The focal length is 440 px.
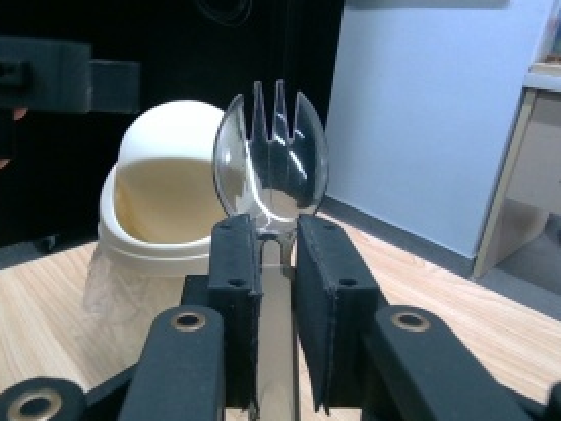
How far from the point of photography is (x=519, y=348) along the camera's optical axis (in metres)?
0.438

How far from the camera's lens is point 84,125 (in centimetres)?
114.0

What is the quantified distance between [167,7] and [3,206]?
27.08 inches

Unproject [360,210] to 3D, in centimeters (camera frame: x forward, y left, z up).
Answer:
(194.8, -34.0, -0.1)

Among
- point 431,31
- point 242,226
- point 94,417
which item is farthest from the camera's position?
point 431,31

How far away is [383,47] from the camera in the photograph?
5.504ft

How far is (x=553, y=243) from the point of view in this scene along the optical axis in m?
1.920

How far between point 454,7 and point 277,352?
1.623 metres

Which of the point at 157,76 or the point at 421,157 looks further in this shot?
the point at 421,157

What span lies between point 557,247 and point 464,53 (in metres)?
0.933

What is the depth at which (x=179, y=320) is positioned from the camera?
0.228 ft

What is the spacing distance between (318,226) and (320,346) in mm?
32

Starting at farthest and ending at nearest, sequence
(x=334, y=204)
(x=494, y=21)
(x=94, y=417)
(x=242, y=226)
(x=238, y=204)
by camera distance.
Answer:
(x=334, y=204)
(x=494, y=21)
(x=238, y=204)
(x=242, y=226)
(x=94, y=417)

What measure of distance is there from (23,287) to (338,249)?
487 millimetres

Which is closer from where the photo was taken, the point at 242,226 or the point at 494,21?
the point at 242,226

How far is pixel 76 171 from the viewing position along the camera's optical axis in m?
1.166

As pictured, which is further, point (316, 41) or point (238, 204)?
point (316, 41)

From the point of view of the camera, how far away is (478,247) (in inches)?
63.43

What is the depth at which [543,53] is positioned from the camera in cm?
136.4

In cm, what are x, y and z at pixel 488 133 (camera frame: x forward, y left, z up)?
(148.2, -65.9, 24.5)

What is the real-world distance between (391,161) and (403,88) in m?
0.278

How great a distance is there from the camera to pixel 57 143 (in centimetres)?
110.7

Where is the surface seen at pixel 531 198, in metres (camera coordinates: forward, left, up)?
(1.465, -0.782, 0.037)
